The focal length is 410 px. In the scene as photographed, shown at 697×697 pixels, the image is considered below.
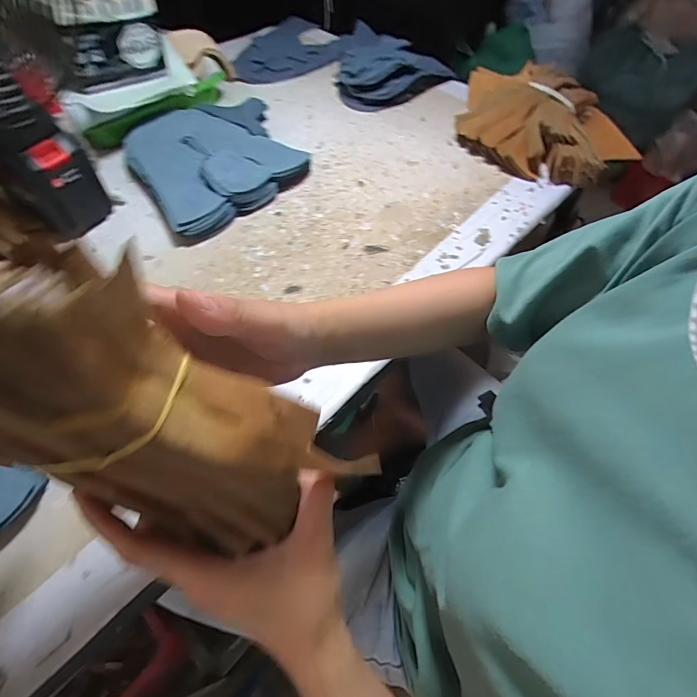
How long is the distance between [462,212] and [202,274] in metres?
0.33

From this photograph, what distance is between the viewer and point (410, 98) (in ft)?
2.22

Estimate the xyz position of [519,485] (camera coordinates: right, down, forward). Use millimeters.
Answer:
(91, 72, 216)

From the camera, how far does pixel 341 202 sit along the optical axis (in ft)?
1.78

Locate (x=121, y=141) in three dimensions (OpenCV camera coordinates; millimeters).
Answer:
(-337, -307, 604)

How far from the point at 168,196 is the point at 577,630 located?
0.56 m

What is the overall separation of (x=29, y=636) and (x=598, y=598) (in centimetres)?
35.1

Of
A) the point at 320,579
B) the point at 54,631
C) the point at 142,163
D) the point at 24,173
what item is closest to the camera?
the point at 320,579

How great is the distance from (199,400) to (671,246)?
0.810ft

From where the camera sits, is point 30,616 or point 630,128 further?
point 630,128

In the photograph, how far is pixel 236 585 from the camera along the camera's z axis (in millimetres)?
202

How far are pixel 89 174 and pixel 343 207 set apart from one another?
302mm

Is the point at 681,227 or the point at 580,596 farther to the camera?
the point at 681,227

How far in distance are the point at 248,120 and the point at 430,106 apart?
298 mm

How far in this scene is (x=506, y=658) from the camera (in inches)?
6.65

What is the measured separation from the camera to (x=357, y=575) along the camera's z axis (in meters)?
0.45

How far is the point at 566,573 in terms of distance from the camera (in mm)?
165

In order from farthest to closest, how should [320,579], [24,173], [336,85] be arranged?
[336,85]
[24,173]
[320,579]

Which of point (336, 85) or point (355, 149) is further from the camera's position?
point (336, 85)

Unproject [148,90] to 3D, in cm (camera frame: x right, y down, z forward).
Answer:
(-29.5, -38.0, 60.1)

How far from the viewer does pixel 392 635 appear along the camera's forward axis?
0.43m

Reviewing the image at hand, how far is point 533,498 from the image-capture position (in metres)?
0.20

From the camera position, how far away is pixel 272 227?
51.3 cm
